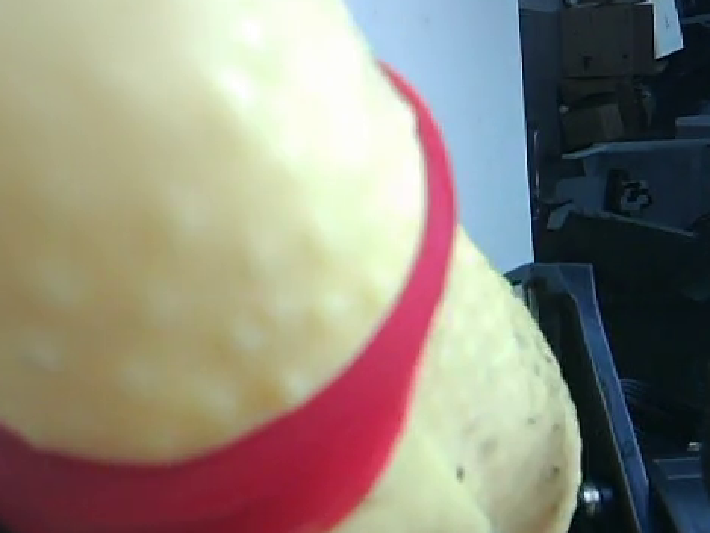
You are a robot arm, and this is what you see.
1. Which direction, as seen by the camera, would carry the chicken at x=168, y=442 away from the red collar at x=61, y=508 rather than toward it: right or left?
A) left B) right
B
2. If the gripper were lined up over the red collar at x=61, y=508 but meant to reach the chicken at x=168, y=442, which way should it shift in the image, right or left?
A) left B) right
B
